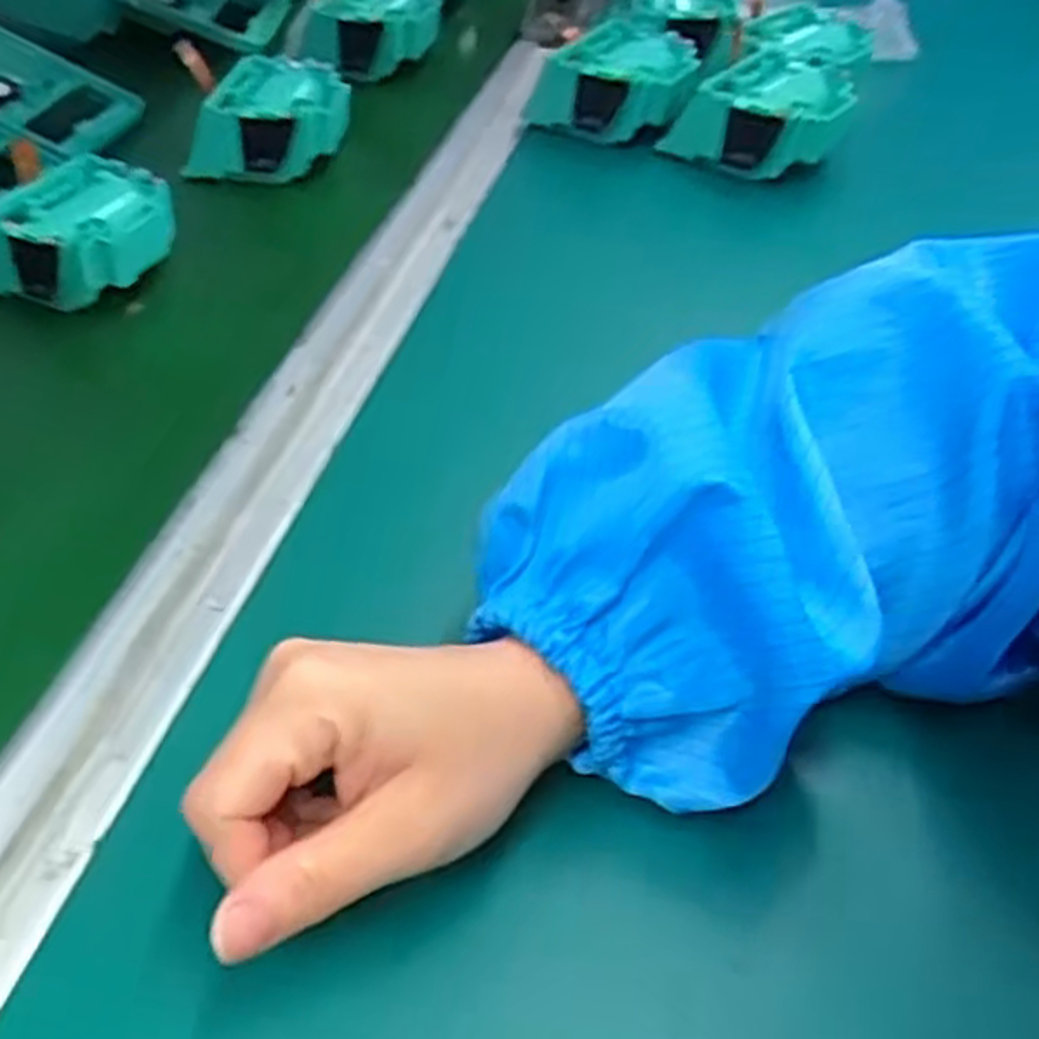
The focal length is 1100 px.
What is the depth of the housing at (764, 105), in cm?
61.3
